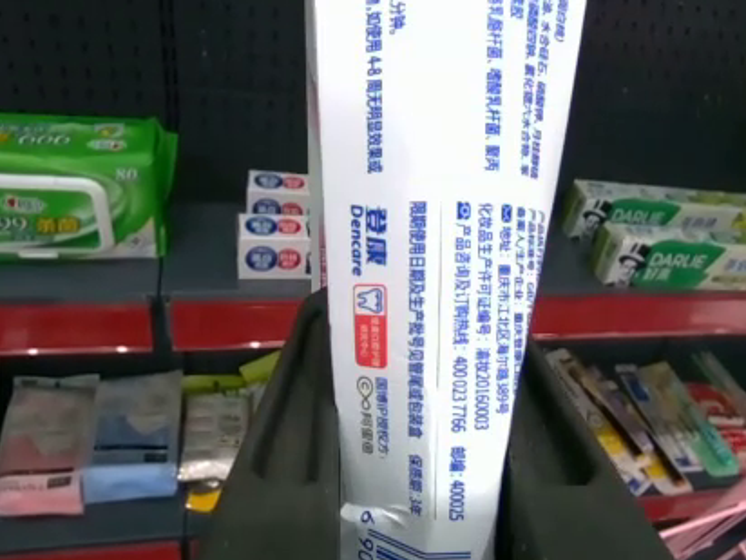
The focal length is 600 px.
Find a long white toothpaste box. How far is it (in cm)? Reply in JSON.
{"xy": [272, 234], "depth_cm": 49.8}
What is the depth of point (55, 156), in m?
0.441
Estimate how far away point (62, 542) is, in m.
0.764
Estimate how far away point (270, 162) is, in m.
0.749
